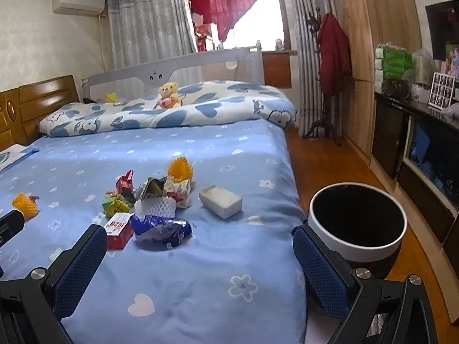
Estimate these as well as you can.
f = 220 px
Question: need width of the white block at column 221, row 200
Answer: roughly 2.1 inches

Question: Figure out whether the blue sheet at column 194, row 292 or the blue wrapper at column 160, row 228 is nearer the camera.
Answer: The blue sheet is closer.

Question: Camera-to-white-rimmed black bin at column 356, row 221 range?
Answer: Depth: 15.1 inches.

